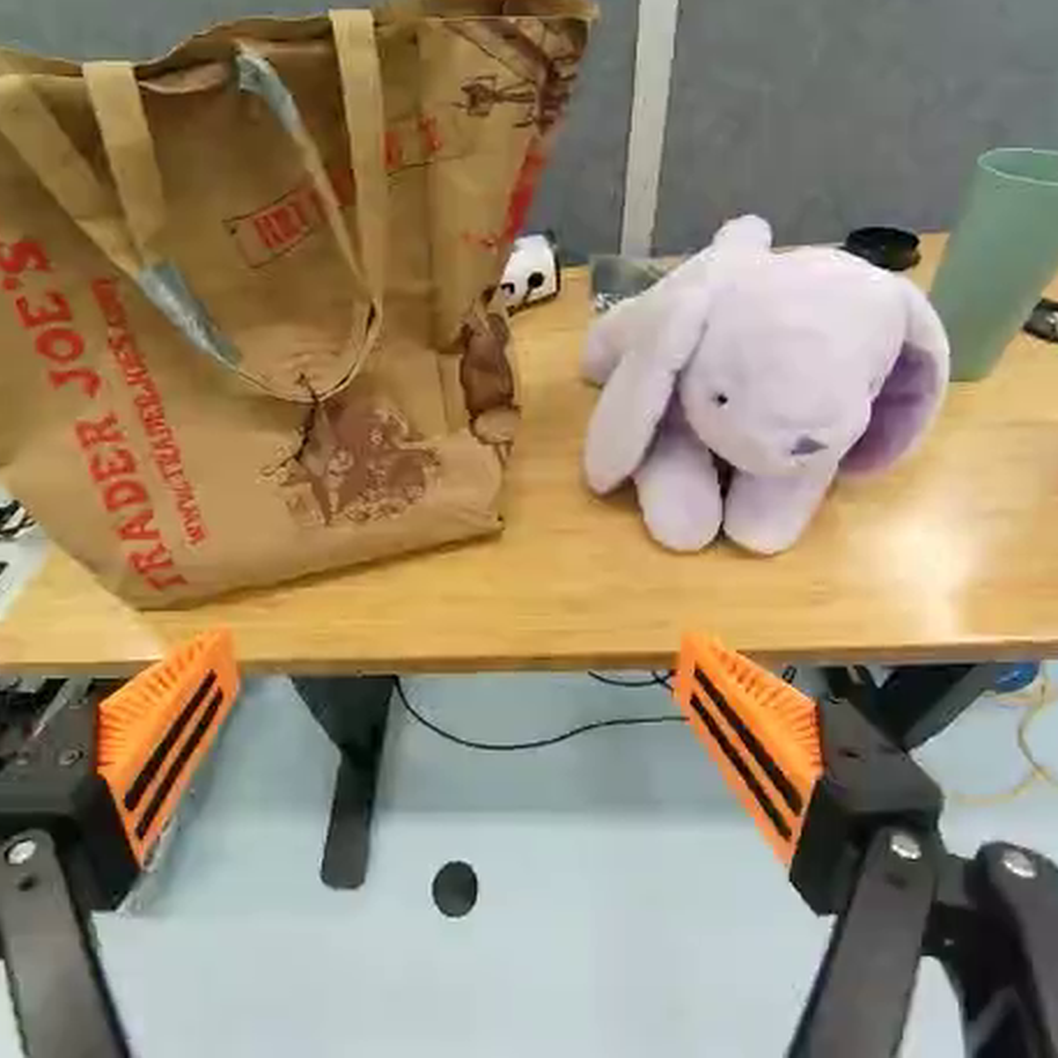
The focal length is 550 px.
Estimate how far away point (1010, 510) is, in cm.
36.8
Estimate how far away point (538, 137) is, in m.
0.309
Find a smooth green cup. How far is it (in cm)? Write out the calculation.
Location: (1033, 200)
Opposite edges: (954, 234), (1049, 281)
Size in pixels = √((1049 - 954)² + (281 - 234)²) = 106 px
Actual size ≈ 7.5 cm
Depth = focal length · actual size / size in pixels = 550 · 7.5 / 106 = 38.9 cm
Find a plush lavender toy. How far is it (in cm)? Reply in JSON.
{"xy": [788, 364], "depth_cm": 28.7}
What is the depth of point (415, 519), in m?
0.397
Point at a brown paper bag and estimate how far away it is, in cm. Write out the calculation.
Location: (195, 276)
Opposite edges: (177, 49), (211, 592)
Size in pixels = √((211 - 177)² + (592 - 49)²) = 544 px
Actual size ≈ 30.5 cm
Depth = focal length · actual size / size in pixels = 550 · 30.5 / 544 = 30.8 cm
